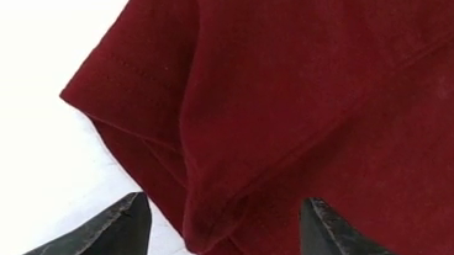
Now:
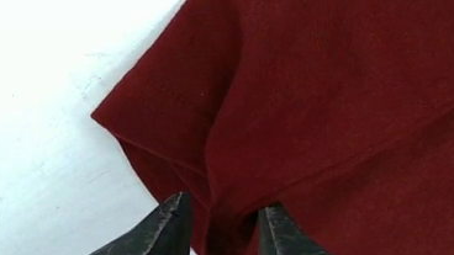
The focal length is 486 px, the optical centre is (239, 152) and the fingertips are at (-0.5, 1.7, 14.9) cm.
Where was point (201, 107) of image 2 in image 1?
[166, 82]
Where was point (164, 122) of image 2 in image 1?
[133, 98]
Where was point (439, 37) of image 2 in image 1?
out of view
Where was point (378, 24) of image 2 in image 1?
out of view
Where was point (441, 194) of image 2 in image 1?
[416, 158]
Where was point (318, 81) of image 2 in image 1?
[284, 49]
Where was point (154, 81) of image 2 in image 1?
[118, 57]
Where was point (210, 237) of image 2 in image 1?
[198, 218]
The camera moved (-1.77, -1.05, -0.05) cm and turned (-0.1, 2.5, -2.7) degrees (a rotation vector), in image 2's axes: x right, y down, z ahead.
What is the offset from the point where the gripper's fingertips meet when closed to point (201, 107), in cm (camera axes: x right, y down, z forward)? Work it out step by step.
Match in image 1: (166, 82)
Lens distortion: small
Corrected for the turn = (166, 82) rotated by (0.1, -2.5, 2.7) degrees = (148, 77)
Parallax in x = 148 - 201 = -53 px
Pixels from centre = 148 - 239 = -91 px
Depth = (focal length * move right - pixels from centre * move ahead) / parallax = (486 * (-1.77) - (-91) * (-0.05)) / (-53) = (-860.22 - 4.55) / (-53) = -864.77 / (-53) = 16.3 cm
Right of the camera = (x - centre x) * depth / focal length = (201 - 239) * 16.3 / 486 = -1.3 cm
Down from the camera = (y - centre y) * depth / focal length = (107 - 152) * 16.3 / 486 = -1.5 cm
From the fingertips = (right, down, depth) - fingertips = (-1.3, -1.5, 16.3) - (-0.5, 1.7, 14.9) = (-0.8, -3.2, 1.4) cm
Would the fingertips close on that exact spot? no
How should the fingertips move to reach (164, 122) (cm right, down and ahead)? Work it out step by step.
Match in image 1: (133, 98)
Lens distortion: small
Corrected for the turn = (133, 98) rotated by (0.1, -2.5, 2.7) degrees = (113, 91)
Parallax in x = 113 - 164 = -51 px
Pixels from centre = 113 - 239 = -126 px
Depth = (focal length * move right - pixels from centre * move ahead) / parallax = (486 * (-1.77) - (-126) * (-0.05)) / (-51) = (-860.22 - 6.3) / (-51) = -866.52 / (-51) = 17.0 cm
Right of the camera = (x - centre x) * depth / focal length = (164 - 239) * 17.0 / 486 = -2.6 cm
Down from the camera = (y - centre y) * depth / focal length = (122 - 152) * 17.0 / 486 = -1.0 cm
From the fingertips = (right, down, depth) - fingertips = (-2.6, -1.0, 17.0) - (-0.5, 1.7, 14.9) = (-2.1, -2.7, 2.1) cm
Would the fingertips close on that exact spot? no
